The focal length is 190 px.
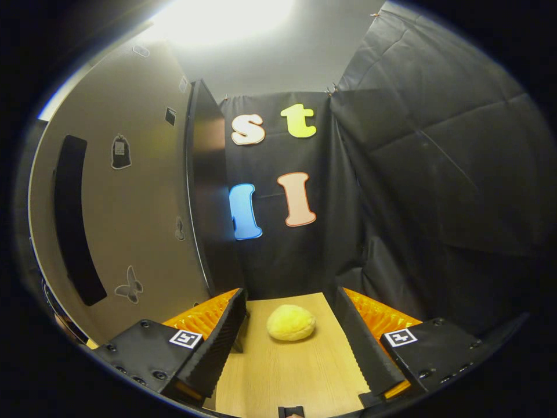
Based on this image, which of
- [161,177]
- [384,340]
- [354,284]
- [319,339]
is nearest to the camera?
[384,340]

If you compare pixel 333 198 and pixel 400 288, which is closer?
pixel 400 288

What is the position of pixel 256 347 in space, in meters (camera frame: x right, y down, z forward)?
(-0.080, 0.487, 0.423)

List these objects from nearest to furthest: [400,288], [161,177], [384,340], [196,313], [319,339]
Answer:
1. [384,340]
2. [196,313]
3. [161,177]
4. [319,339]
5. [400,288]

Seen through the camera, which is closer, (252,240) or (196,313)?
(196,313)

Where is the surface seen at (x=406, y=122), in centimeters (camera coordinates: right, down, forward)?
(38.5, -30.8, 40.9)

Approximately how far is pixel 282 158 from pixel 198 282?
0.781m

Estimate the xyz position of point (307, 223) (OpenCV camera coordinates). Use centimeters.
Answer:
(14.5, 8.1, 92.2)

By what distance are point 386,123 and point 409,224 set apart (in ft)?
1.357

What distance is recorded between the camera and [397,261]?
2.069 ft

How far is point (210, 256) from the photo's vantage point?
40.3 cm

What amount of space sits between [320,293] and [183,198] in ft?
2.457

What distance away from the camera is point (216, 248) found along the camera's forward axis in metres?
0.458

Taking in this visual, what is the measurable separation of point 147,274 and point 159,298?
0.046 m

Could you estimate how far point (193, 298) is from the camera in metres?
0.305

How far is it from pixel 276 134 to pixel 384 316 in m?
1.016

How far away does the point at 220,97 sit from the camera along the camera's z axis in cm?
96.9

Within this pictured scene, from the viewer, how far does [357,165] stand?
81.1 cm

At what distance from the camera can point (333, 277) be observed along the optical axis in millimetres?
900

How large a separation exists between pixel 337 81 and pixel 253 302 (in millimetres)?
1569

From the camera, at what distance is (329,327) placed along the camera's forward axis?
0.492 meters

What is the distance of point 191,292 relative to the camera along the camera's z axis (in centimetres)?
30.6

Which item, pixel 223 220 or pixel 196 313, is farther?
pixel 223 220
